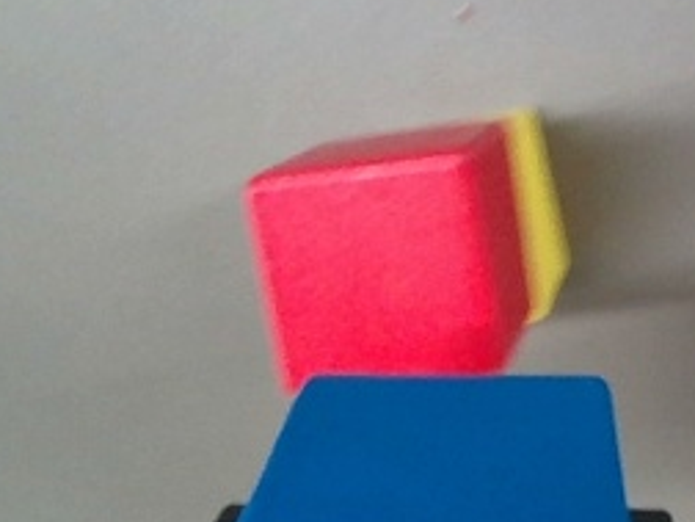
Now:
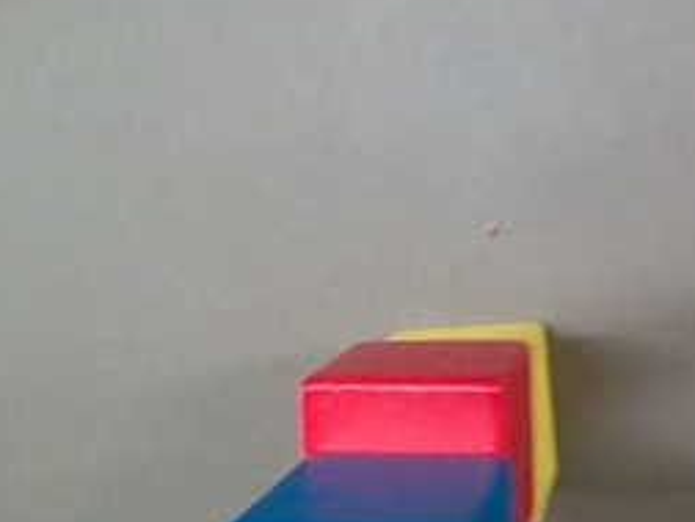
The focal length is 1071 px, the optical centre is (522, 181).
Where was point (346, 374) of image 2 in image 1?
[296, 167]
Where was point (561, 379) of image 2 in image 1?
[557, 167]
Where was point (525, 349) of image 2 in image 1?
[504, 126]
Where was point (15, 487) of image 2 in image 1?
[11, 353]
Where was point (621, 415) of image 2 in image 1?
[627, 197]
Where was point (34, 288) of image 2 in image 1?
out of view
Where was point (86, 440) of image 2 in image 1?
[74, 296]
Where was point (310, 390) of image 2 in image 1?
[258, 190]
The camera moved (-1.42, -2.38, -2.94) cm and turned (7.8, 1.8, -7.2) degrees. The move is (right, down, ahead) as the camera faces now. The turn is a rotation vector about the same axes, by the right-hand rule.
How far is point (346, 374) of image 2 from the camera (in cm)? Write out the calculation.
Same point in image 1: (296, 167)
Lens distortion: small
Without the rotation = (296, 167) rotated by (-7.8, -1.8, 7.2) degrees = (254, 283)
Parallax in x = 254 - 346 = -92 px
Pixels from centre = 254 - 522 = -268 px
Depth = (focal length * move right - pixels from centre * move ahead) / parallax = (1071 * (-1.42) - (-268) * (-2.94)) / (-92) = (-1520.82 - 787.92) / (-92) = -2308.74 / (-92) = 25.1 cm
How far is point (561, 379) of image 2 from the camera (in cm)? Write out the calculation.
Same point in image 1: (557, 167)
Lens distortion: small
Without the rotation = (557, 167) rotated by (-7.8, -1.8, 7.2) degrees = (516, 315)
Parallax in y = 315 - 379 = -64 px
Pixels from centre = 315 - 181 = 134 px
Depth = (focal length * move down - pixels from centre * move ahead) / parallax = (1071 * (-2.38) - 134 * (-2.94)) / (-64) = (-2548.98 - (-393.96)) / (-64) = -2155.02 / (-64) = 33.7 cm
